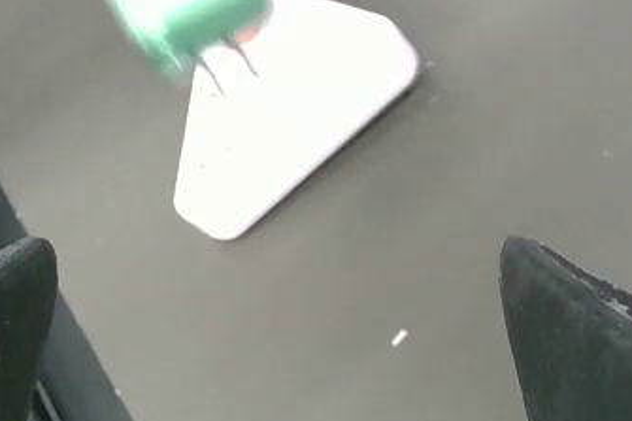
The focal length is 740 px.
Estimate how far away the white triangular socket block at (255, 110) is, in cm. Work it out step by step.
True span: about 12.4 cm
Opposite edges: (175, 182), (367, 12)
Span in pixels = sqrt((367 - 175)^2 + (182 - 12)^2) = 256 px
Distance = focal length * true span / span in pixels = 740 * 12.4 / 256 = 35.8 cm
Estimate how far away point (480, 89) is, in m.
0.36
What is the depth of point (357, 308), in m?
0.33
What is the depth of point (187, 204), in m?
0.35
